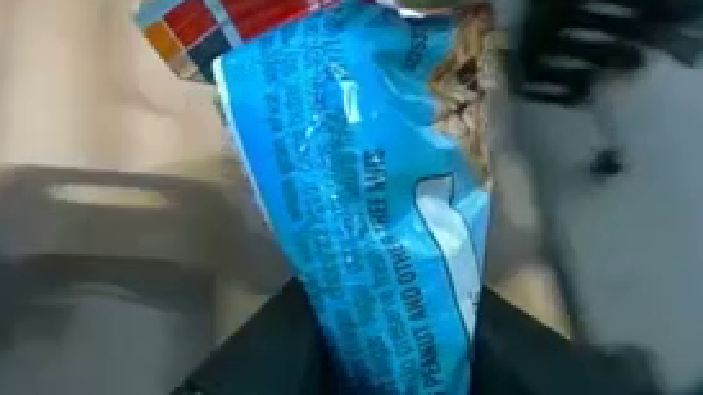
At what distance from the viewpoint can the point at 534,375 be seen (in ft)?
0.259

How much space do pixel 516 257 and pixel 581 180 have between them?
4.258 feet

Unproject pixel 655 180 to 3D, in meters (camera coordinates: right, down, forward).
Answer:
(0.681, -0.039, 1.906)

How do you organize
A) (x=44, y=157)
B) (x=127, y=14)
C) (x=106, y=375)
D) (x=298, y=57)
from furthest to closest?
(x=127, y=14) → (x=44, y=157) → (x=106, y=375) → (x=298, y=57)

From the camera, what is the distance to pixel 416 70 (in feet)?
0.308

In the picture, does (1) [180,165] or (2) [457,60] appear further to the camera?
(1) [180,165]

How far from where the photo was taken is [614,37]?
2.886 feet

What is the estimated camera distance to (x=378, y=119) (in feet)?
0.296

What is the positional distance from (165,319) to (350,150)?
0.430 meters

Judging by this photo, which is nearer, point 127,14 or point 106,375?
point 106,375

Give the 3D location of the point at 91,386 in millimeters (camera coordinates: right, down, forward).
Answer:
(-147, 106, 464)

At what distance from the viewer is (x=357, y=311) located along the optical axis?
8.9cm

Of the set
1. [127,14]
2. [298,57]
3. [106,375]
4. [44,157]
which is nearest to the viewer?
[298,57]

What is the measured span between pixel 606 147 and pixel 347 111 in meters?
1.913

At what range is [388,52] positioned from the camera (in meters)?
0.093

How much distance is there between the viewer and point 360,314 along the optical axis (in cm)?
8.9

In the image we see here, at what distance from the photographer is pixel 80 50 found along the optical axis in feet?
1.932

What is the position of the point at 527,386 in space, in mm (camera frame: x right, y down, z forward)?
(16, 17, 78)

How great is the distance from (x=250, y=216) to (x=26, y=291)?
148 millimetres

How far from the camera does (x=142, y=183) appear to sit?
0.545 metres

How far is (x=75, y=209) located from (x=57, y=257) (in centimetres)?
3.6

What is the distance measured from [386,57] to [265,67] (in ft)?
0.044
